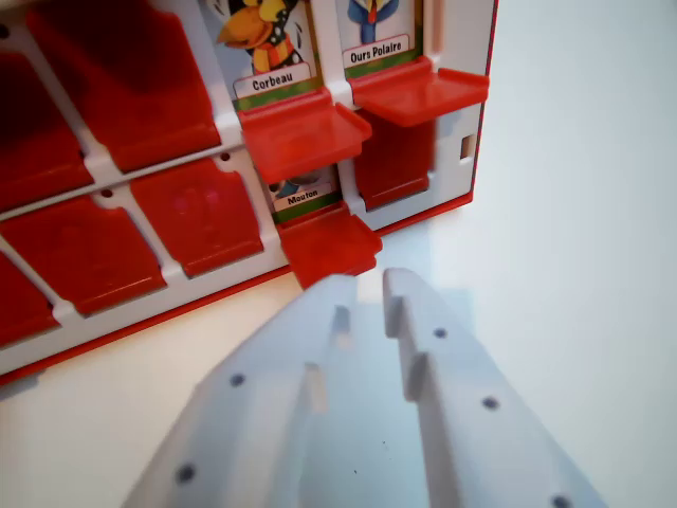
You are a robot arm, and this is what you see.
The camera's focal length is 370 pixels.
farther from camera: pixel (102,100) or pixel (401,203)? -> Pixel (401,203).
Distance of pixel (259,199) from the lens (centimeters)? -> About 11.3cm.
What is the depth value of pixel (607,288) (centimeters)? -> About 16.4cm.
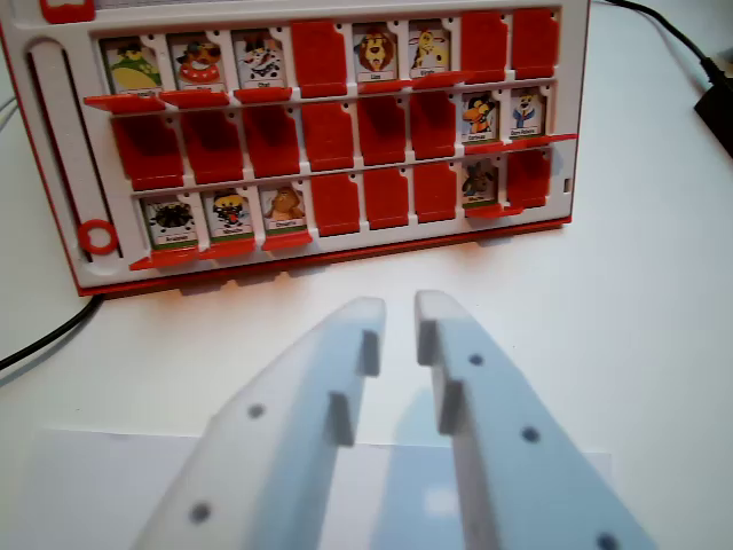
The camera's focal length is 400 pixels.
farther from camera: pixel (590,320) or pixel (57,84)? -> Pixel (590,320).
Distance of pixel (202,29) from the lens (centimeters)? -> About 19.9cm.
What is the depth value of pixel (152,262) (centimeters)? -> About 21.5cm.
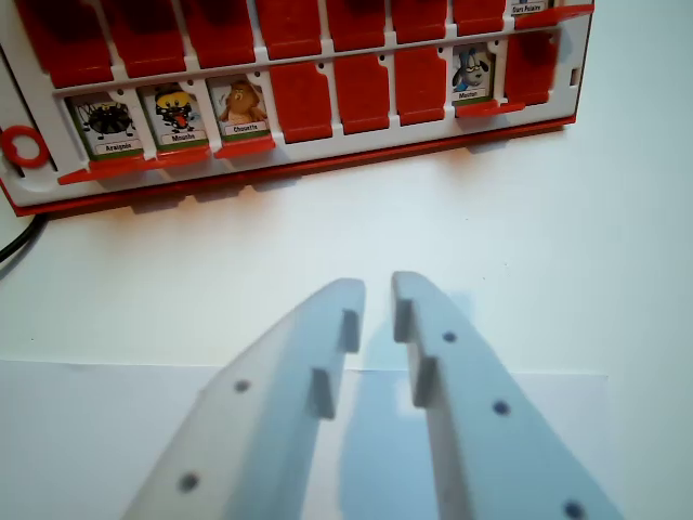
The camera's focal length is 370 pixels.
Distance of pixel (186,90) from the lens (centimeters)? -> About 17.9cm.
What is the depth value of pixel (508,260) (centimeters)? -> About 20.6cm.
